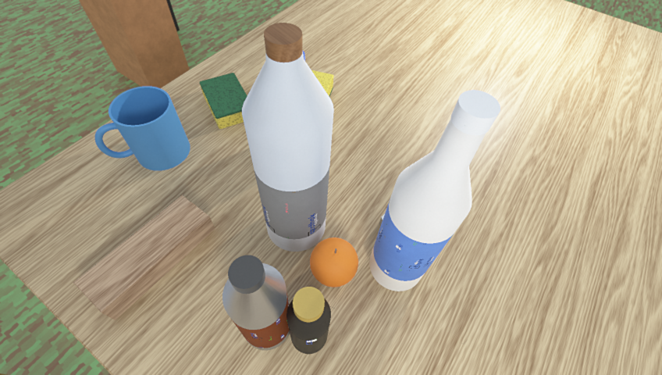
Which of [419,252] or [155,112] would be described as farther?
[155,112]

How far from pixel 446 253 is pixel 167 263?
15.39 inches

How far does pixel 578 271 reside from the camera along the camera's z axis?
507mm

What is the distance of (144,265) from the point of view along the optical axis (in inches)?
17.39

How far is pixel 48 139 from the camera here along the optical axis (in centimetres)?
181.3

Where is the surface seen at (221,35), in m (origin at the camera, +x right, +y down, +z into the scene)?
(-0.754, -1.044, 2.404)

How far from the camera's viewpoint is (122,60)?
1969 millimetres

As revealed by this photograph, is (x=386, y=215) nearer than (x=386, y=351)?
Yes

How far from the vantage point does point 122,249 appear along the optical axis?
45.2cm

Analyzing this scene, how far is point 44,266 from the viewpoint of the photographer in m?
0.474

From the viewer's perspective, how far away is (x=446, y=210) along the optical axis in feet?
1.036

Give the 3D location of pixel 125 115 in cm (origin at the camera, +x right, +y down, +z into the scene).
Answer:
(-32.0, -11.2, 54.5)

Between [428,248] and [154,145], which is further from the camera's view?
[154,145]

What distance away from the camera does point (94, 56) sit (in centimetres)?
221.1

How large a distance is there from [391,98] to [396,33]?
23.2cm

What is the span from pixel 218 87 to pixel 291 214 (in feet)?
1.169

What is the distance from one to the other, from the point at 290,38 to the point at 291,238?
0.272 meters
